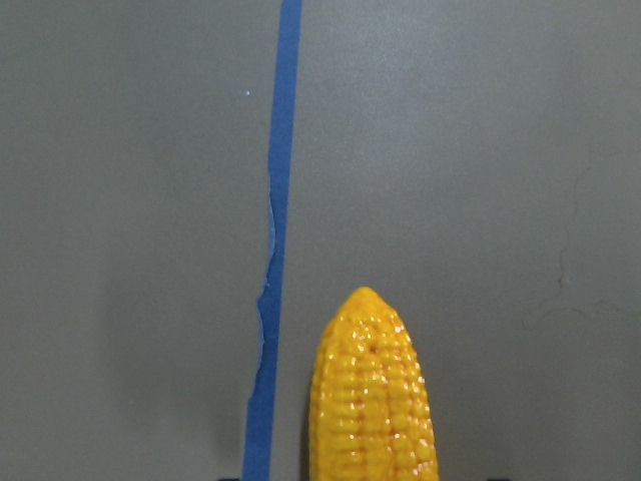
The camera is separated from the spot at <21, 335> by 19 cm.
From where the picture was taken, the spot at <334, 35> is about 23 cm away.
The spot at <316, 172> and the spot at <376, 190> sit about 3 cm from each other.
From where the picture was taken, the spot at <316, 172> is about 21 cm away.
